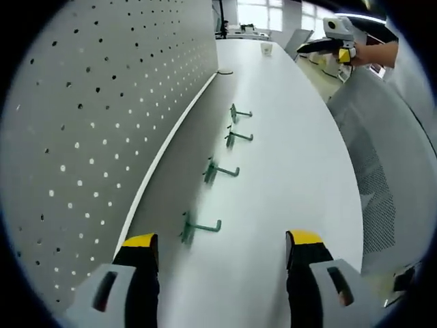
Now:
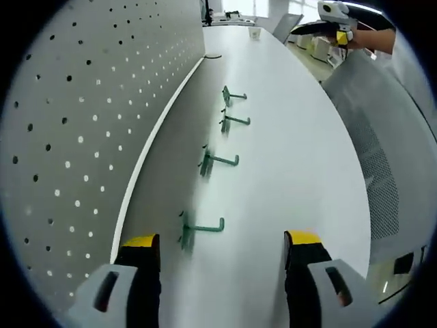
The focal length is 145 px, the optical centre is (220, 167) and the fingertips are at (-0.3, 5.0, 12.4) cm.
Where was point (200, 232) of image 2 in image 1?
[199, 230]
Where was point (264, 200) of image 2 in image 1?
[260, 208]
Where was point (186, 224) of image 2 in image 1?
[188, 222]
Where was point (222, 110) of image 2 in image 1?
[228, 126]
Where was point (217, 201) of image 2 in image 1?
[218, 207]
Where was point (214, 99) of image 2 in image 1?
[223, 115]
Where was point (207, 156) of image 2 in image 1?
[212, 166]
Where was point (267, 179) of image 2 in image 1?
[264, 189]
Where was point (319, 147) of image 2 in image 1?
[316, 162]
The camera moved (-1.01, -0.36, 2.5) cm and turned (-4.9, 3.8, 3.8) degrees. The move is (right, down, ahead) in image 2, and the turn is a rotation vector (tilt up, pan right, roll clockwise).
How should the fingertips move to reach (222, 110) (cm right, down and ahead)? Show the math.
Same point in image 1: (228, 126)
Lens distortion: small
Corrected for the turn = (228, 126) rotated by (4.9, -3.8, -3.8) degrees = (215, 112)
Disparity in x = 215 − 222 = -7 px, too small to triangulate
Estimated depth ≈ 21.0 cm
Right of the camera ≈ 0.2 cm
Down from the camera ≈ -8.7 cm
From the fingertips = (right, down, depth) − fingertips = (0.2, -8.7, 21.0) − (-0.3, 5.0, 12.4) = (0.5, -13.7, 8.6) cm
If I closed now, would that point be between the fingertips? no
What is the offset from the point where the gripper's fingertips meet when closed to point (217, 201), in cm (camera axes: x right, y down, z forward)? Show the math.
Same point in image 1: (218, 207)
Lens distortion: small
Corrected for the turn = (218, 207) rotated by (4.9, -3.8, -3.8) degrees = (211, 194)
Disparity in y = 194 − 201 = -7 px, too small to triangulate
Estimated depth ≈ 15.6 cm
Right of the camera ≈ -0.4 cm
Down from the camera ≈ 3.8 cm
From the fingertips = (right, down, depth) − fingertips = (-0.4, 3.8, 15.6) − (-0.3, 5.0, 12.4) = (-0.1, -1.2, 3.2) cm
If I closed now, would that point be between the fingertips? no
